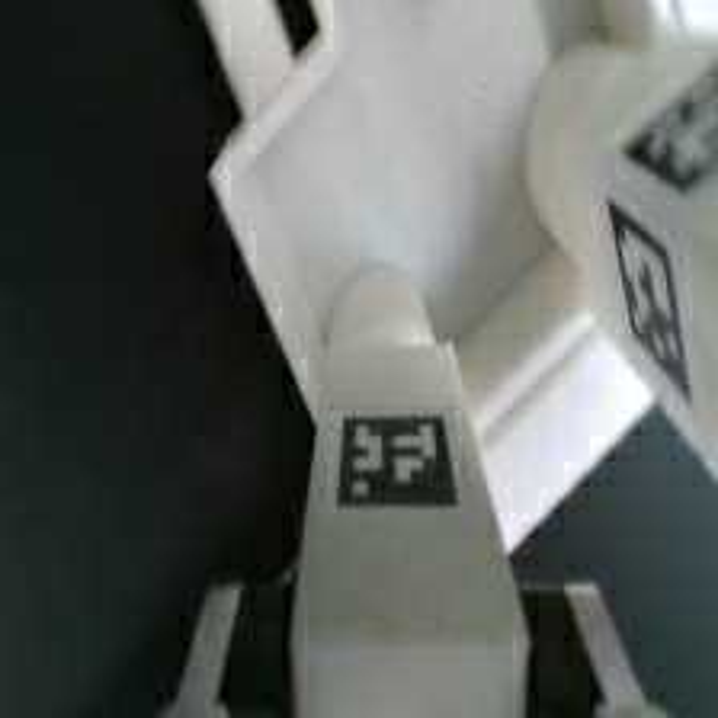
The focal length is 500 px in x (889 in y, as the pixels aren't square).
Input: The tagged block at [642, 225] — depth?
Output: Roughly 93 millimetres.
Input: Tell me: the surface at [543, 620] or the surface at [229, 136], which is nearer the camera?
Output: It looks like the surface at [543, 620] is nearer.
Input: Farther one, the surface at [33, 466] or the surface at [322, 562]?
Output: I think the surface at [33, 466].
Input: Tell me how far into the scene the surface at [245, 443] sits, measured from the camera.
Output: Maybe 162 millimetres.
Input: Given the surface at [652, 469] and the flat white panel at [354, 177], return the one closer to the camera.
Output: That would be the flat white panel at [354, 177].
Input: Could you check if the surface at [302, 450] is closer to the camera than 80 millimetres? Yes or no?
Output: No
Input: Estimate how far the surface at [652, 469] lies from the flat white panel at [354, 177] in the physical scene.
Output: About 121 millimetres apart.
